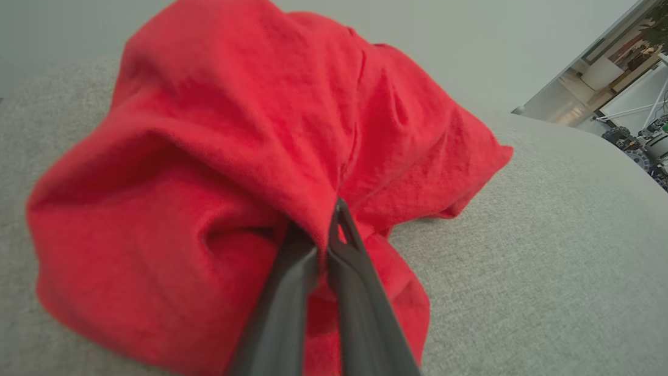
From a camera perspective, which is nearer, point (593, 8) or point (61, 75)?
point (61, 75)

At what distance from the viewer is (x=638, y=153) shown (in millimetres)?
1875

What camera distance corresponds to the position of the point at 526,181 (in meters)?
0.27

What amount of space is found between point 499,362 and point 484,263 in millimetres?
52

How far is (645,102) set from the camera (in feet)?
8.61

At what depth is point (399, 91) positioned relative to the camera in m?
0.11

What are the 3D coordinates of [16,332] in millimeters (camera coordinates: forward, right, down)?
(86, -104, 48)

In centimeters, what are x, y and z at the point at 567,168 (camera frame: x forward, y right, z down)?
(34.6, 26.1, -2.2)

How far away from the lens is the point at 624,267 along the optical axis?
25.3 cm

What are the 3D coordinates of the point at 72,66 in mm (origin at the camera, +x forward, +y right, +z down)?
(168, -163, -76)

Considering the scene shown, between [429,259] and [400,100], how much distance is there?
88mm

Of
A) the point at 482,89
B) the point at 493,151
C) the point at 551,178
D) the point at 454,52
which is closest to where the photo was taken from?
the point at 493,151

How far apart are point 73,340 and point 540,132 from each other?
487mm

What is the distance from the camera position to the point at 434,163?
130 millimetres

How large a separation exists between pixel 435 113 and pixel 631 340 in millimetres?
206

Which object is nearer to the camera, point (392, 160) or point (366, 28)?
point (392, 160)

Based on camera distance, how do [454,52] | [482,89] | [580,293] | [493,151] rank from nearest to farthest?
[493,151], [580,293], [454,52], [482,89]

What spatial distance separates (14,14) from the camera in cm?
30.5

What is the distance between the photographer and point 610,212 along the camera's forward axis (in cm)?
31.9

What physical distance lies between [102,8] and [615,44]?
4917 millimetres

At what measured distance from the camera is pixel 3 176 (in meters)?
0.12

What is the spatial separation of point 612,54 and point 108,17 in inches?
193.86

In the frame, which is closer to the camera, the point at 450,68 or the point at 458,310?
the point at 458,310
